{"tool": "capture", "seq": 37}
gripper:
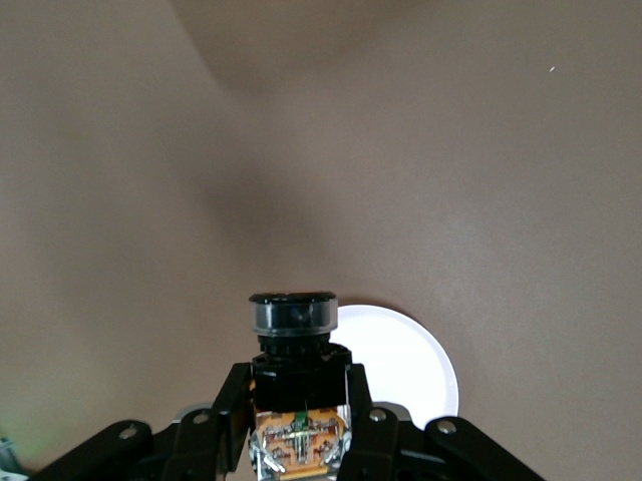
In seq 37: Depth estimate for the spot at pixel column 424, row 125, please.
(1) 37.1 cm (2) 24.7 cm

1

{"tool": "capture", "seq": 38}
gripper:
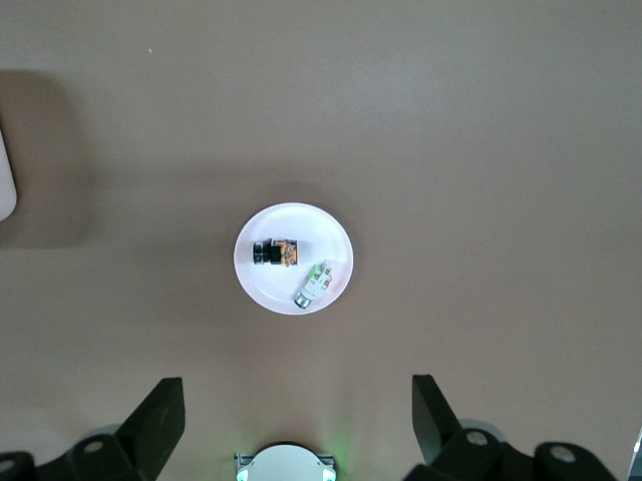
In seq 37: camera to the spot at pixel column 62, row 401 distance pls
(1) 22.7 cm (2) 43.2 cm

2

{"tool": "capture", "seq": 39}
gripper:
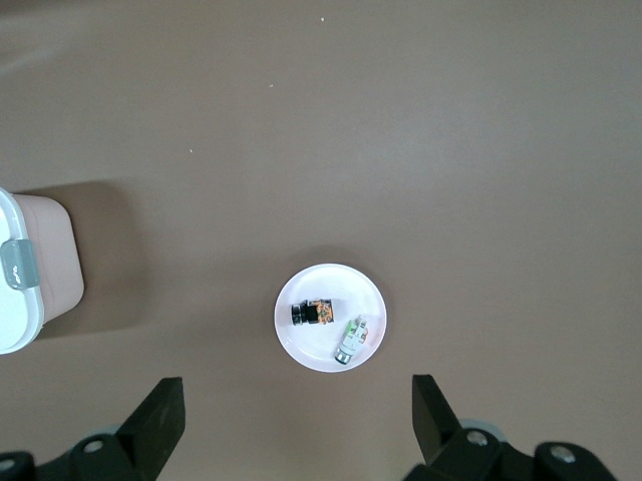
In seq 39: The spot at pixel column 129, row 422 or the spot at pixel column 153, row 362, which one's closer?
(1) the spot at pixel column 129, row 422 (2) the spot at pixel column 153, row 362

1

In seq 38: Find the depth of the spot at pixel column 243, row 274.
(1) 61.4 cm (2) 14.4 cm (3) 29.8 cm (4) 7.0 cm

1

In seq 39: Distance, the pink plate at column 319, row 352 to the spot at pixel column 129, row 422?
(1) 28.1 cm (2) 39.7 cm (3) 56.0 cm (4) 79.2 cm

3

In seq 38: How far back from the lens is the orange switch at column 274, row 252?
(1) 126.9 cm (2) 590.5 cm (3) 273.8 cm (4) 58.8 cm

4

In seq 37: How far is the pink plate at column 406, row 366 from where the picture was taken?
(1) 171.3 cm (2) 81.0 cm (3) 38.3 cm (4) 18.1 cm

3

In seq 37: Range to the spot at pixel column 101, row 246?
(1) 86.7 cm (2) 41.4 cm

2

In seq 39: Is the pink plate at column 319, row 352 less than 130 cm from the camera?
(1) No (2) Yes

2

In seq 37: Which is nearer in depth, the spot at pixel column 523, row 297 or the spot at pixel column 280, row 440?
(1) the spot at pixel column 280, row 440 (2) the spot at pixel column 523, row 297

1

